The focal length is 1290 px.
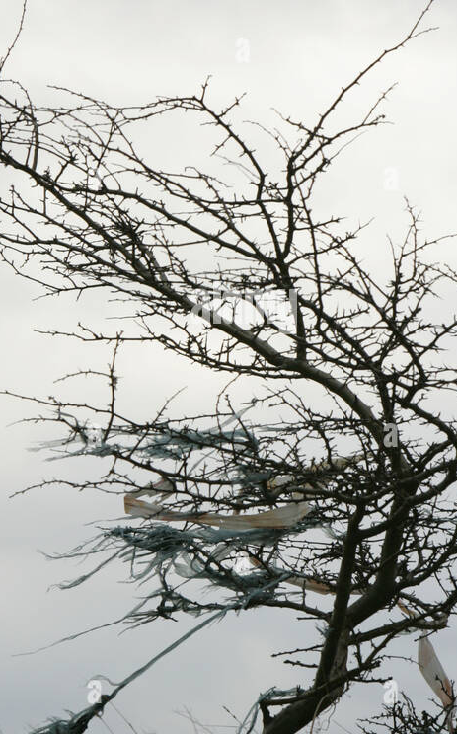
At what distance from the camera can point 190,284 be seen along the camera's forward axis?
694cm

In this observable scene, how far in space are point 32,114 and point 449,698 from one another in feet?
14.4

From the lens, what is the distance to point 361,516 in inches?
282

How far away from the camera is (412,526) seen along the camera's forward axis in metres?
7.54

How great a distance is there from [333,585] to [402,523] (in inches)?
32.1

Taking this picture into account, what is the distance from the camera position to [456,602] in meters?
7.71

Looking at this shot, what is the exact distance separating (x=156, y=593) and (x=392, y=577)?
1.39 m

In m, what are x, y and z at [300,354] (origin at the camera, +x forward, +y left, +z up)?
(7.07, -0.40, 0.07)

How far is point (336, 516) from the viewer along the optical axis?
7.47 m

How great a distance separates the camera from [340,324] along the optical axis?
277 inches

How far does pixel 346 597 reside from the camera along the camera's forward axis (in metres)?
7.46

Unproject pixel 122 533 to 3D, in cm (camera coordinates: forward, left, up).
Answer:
(749, 61, -96)

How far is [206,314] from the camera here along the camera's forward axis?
6.92 meters

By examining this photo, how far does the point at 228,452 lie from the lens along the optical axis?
7.23 metres

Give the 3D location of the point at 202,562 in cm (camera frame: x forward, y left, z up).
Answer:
(754, 15, -114)

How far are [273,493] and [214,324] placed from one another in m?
1.05

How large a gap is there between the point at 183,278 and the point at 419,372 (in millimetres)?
1432

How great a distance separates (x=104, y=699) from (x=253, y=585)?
3.55ft
